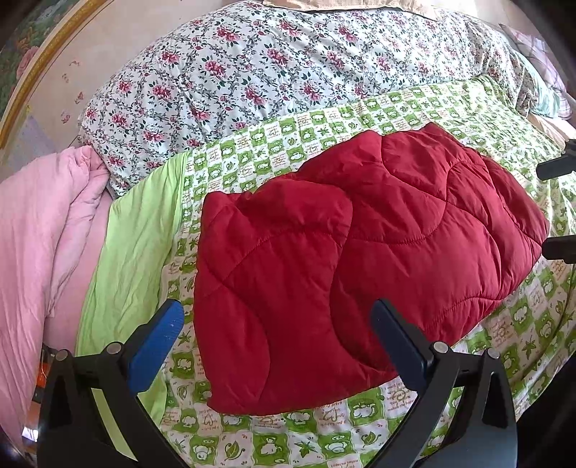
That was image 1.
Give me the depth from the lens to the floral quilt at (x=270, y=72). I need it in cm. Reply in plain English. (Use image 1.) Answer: Depth: 42.5 cm.
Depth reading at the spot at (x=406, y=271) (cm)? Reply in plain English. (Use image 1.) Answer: 17.0 cm from the camera.
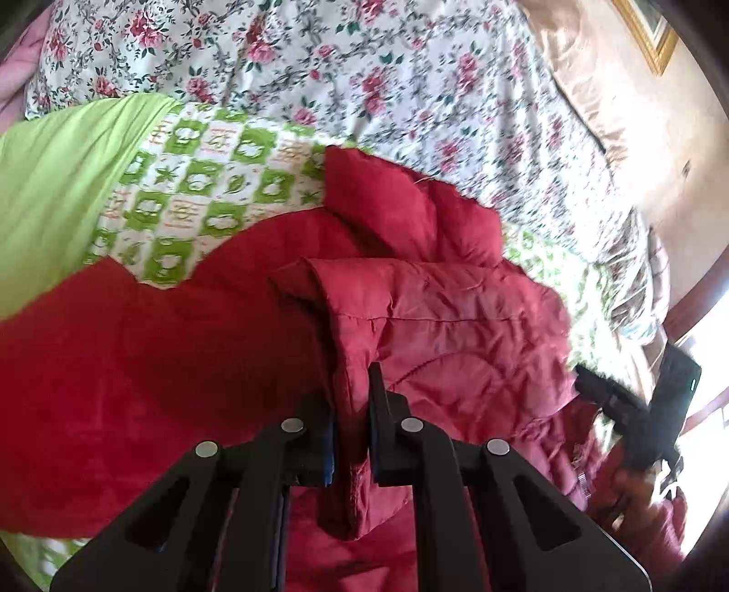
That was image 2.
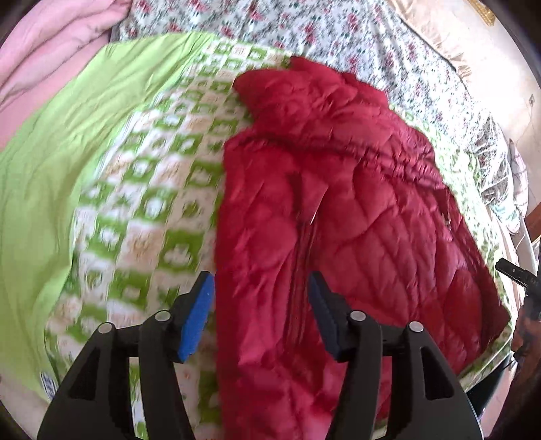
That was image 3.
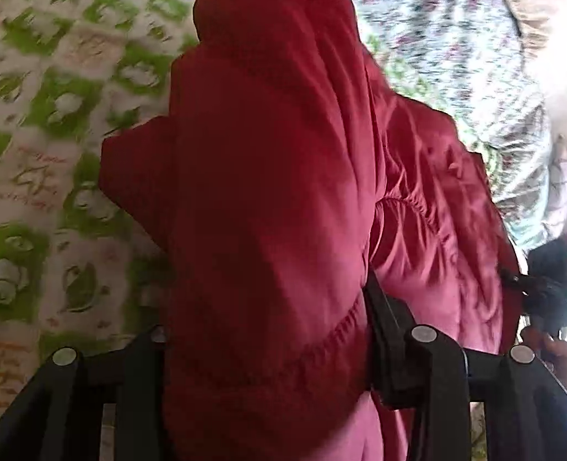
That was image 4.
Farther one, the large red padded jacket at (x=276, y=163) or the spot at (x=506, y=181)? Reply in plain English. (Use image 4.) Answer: The spot at (x=506, y=181) lies farther out.
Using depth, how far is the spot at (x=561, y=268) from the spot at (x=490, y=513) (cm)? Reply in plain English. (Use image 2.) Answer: Estimated: 61.2 cm.
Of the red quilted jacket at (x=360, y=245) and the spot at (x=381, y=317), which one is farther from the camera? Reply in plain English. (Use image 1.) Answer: The red quilted jacket at (x=360, y=245), it's more distant.
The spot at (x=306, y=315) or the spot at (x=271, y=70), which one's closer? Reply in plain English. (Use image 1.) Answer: The closer one is the spot at (x=306, y=315).
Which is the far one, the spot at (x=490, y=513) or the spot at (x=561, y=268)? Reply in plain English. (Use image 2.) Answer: The spot at (x=561, y=268) lies farther out.
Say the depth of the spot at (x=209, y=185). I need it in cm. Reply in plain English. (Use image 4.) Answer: I'd estimate 8.5 cm.
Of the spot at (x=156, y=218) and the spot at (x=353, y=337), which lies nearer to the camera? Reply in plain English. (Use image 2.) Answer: The spot at (x=353, y=337) is closest.
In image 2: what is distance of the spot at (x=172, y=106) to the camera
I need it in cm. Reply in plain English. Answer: The camera is 21.3 cm from the spot at (x=172, y=106).
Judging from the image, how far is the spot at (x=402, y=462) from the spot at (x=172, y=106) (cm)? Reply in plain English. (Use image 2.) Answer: Around 36.8 cm.
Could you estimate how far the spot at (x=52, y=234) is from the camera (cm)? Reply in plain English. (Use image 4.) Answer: That's 11.4 cm.
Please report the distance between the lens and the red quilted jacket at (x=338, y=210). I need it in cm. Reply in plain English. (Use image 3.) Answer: The depth is 21.9 cm.
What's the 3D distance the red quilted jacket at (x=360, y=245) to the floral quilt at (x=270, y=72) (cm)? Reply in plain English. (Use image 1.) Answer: Around 46.6 cm.
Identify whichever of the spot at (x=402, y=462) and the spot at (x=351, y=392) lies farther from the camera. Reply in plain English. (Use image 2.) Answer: Farther: the spot at (x=351, y=392)
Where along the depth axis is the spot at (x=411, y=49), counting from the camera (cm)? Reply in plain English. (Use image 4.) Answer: 53.8 cm, roughly.
